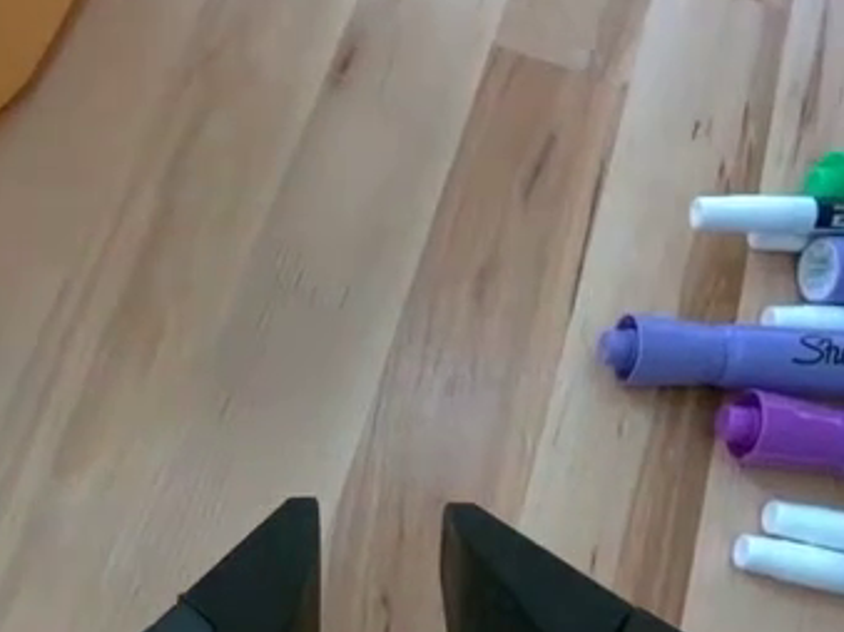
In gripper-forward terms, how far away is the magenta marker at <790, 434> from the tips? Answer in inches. approx. 3.4 inches
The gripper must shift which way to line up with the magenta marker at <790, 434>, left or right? right
